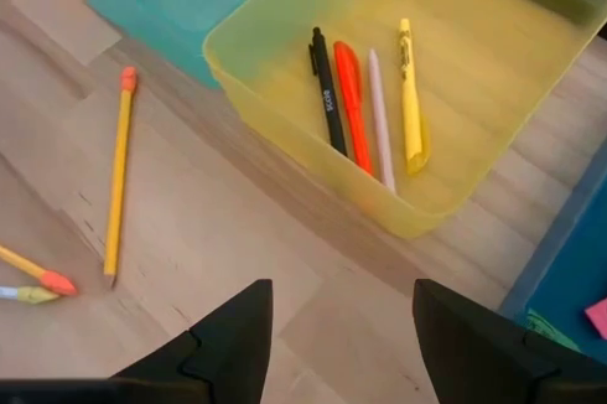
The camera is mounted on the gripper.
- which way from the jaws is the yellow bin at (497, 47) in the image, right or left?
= right
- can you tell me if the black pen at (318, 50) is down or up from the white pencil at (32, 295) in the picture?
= up
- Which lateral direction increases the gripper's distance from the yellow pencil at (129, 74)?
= right
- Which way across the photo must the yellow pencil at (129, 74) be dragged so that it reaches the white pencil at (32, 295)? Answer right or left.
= left
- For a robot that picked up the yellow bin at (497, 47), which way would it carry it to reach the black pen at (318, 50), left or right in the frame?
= left
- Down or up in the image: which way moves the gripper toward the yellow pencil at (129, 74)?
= up
